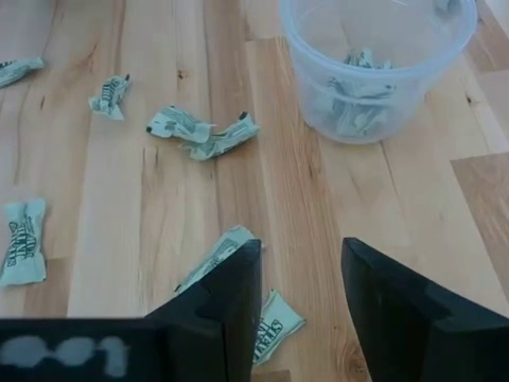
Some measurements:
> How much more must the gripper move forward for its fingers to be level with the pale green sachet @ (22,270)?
8.9 cm.
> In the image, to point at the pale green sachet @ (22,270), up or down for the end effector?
Down.
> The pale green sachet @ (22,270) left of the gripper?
Yes.
